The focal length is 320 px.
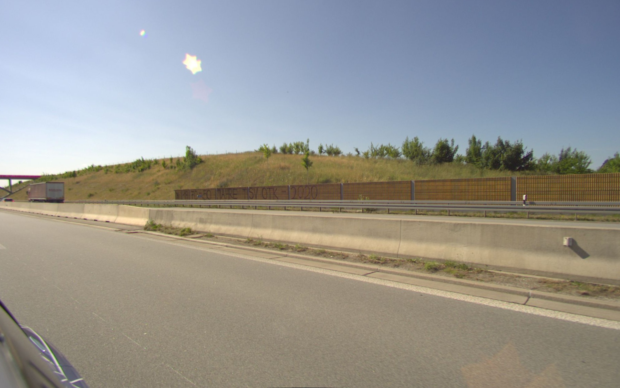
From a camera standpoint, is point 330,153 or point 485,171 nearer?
point 485,171

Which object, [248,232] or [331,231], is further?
[248,232]

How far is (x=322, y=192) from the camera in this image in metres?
27.7

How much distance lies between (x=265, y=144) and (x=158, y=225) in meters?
34.0

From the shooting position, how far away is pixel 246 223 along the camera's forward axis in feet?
34.3

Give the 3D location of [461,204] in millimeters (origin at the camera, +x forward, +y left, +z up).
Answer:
(20426, -9931, -708)

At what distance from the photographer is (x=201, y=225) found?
1205 cm

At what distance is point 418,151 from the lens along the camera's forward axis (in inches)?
1808

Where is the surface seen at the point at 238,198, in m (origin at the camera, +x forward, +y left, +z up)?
(35.26, 7.35, -0.61)

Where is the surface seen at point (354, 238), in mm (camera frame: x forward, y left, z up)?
(7784, -1177, -1075)

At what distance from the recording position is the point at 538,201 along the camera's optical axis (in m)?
16.6

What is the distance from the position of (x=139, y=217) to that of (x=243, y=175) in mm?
33300

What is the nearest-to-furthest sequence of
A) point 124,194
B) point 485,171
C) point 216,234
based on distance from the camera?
point 216,234
point 485,171
point 124,194

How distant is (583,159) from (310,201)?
28.3 m

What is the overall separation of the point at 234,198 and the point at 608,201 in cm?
3026

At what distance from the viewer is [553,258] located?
5353mm

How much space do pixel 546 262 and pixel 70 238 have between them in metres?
13.9

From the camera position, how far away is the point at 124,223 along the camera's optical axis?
16.7 m

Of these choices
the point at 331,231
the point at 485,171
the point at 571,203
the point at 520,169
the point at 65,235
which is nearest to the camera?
the point at 331,231

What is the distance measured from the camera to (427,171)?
38.7 metres

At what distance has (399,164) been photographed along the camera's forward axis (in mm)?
40673

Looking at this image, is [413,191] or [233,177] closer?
[413,191]

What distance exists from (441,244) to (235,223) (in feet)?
22.0
